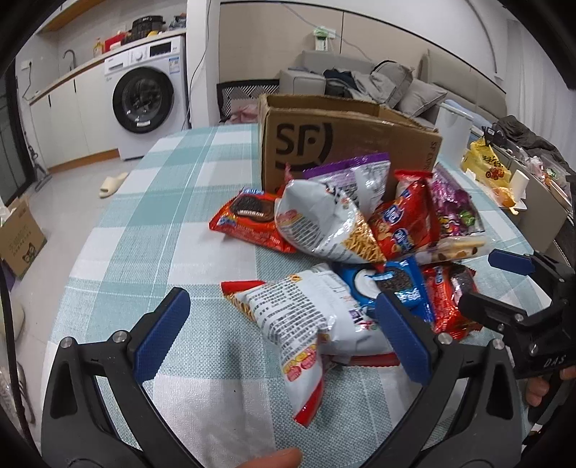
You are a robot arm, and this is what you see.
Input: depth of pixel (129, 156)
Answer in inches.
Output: 64.1 in.
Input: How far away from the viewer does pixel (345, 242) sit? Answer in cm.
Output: 17.5 cm.
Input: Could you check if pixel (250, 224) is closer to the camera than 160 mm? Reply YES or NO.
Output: NO.
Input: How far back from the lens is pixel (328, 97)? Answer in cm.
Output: 36.8 cm.
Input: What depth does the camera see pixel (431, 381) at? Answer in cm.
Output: 4.4 cm.
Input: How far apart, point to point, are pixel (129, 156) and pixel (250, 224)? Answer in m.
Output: 2.060 m.
